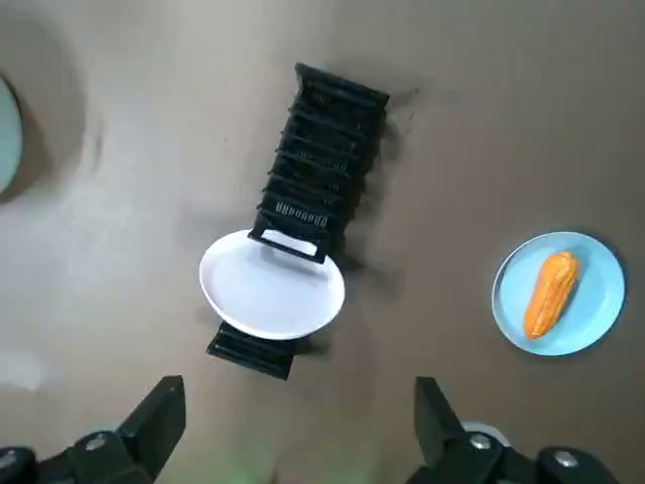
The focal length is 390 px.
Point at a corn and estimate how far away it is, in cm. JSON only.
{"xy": [551, 291], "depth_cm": 53.8}
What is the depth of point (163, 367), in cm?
63.1
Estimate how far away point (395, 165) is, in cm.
55.4
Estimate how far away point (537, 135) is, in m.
0.54
